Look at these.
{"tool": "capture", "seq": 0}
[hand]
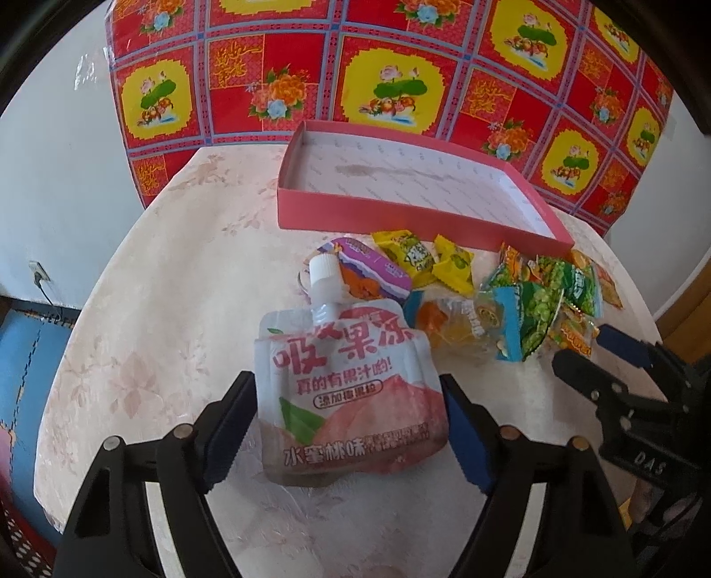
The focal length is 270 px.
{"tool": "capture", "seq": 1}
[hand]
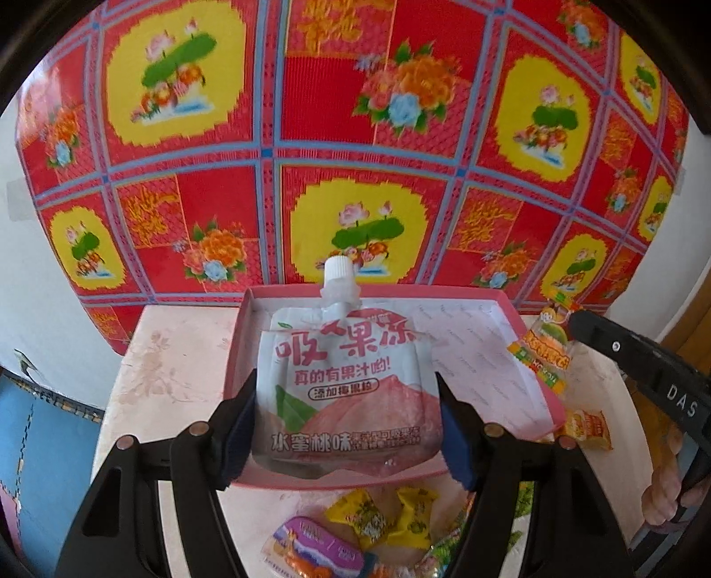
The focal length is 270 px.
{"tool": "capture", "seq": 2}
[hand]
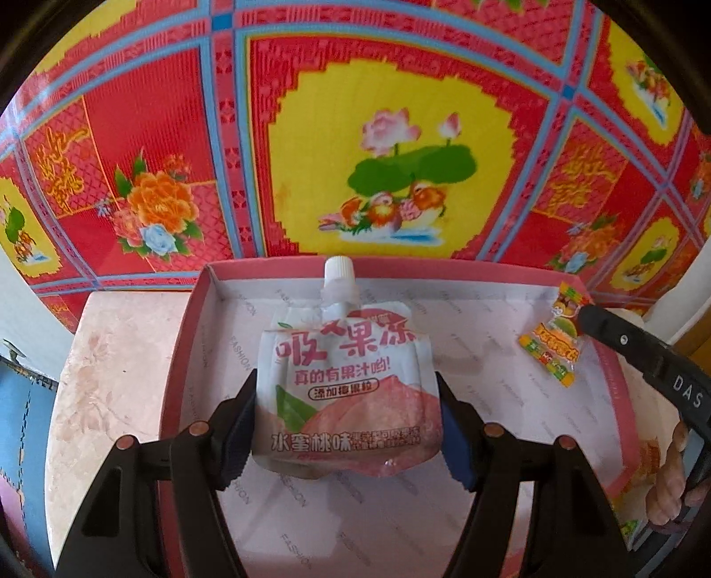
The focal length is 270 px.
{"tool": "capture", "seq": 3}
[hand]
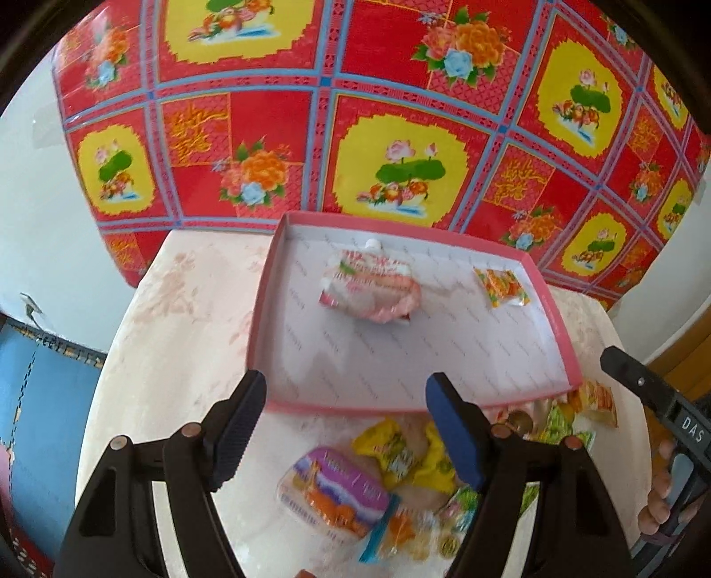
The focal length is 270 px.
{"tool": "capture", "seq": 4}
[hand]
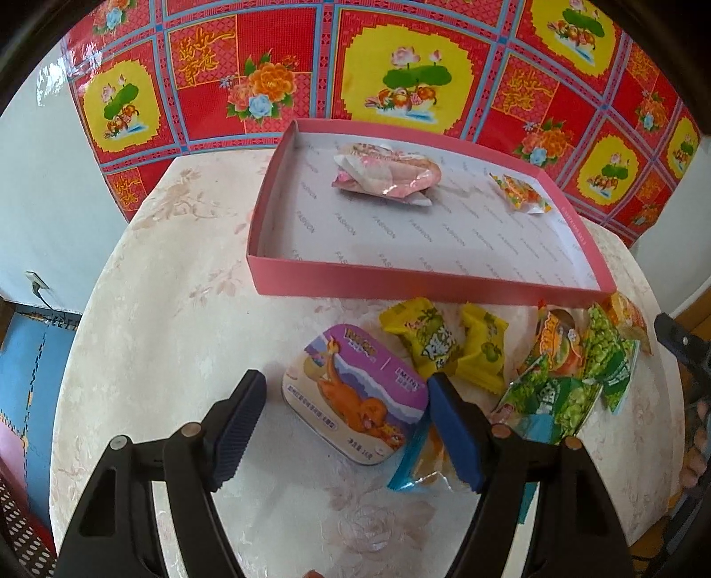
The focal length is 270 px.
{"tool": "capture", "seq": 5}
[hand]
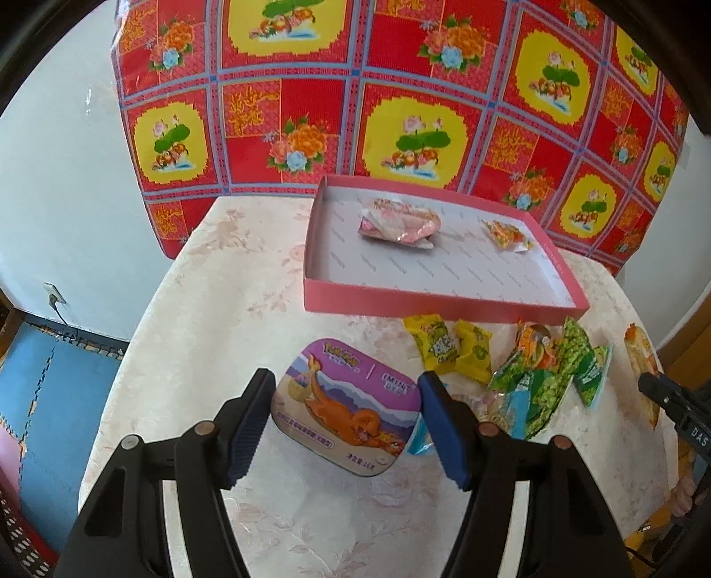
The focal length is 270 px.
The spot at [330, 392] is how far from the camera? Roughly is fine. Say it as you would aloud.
ten centimetres
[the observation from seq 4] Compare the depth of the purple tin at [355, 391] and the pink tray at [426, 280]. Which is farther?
the pink tray
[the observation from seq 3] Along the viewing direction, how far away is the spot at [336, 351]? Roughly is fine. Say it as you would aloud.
nineteen centimetres
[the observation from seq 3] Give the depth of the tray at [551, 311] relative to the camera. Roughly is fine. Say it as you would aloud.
twenty-two centimetres
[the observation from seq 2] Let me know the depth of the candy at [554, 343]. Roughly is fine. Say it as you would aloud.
thirteen centimetres
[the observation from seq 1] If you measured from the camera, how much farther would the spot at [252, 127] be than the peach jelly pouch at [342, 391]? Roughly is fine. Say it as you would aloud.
five centimetres
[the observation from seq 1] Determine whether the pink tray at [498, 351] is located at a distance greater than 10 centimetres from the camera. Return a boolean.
true
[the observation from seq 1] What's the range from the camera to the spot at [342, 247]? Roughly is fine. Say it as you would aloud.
twenty-three centimetres
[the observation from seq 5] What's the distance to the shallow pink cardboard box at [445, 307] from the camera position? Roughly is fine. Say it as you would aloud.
nineteen centimetres
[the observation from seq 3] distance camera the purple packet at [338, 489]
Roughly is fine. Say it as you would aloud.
twelve centimetres
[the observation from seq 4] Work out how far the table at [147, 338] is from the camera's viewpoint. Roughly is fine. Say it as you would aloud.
twelve centimetres
